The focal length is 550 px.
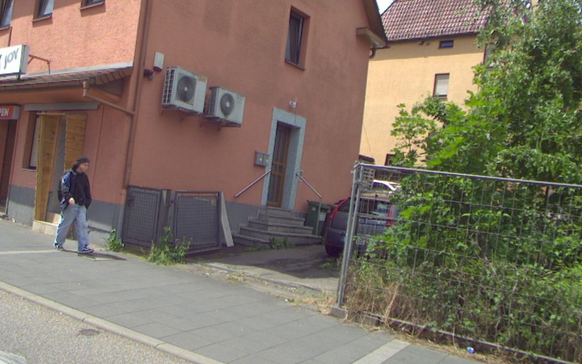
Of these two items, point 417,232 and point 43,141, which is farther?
point 43,141

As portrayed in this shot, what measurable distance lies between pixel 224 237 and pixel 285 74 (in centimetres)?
433

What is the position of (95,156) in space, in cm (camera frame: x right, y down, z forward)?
(-393, -49, 1071)

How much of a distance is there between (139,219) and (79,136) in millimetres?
2111

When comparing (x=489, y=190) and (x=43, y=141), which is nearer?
(x=489, y=190)

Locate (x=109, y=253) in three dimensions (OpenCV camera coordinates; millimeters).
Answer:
(-3292, 1248, 9692)

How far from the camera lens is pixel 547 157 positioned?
8046 millimetres

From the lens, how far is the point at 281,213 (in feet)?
46.9

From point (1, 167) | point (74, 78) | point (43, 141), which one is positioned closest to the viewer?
point (74, 78)

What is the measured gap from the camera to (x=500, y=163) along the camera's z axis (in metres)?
8.01

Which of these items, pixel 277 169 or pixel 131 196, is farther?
pixel 277 169

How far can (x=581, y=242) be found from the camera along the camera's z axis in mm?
7956

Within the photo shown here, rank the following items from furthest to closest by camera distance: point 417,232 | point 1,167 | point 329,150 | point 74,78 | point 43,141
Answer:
point 329,150 → point 1,167 → point 43,141 → point 74,78 → point 417,232

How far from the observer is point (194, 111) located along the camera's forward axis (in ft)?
36.2

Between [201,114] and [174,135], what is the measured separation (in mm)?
698

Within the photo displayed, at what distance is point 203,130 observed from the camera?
11.9m

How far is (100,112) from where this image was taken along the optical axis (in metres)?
10.8

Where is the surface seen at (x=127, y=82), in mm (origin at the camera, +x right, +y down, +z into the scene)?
(-3124, -1848, 10328)

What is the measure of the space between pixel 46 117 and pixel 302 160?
662cm

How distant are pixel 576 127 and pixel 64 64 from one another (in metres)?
9.78

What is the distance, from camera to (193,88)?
10.9m

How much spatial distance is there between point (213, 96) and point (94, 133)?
2566 mm

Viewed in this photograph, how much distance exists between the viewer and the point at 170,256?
960 centimetres
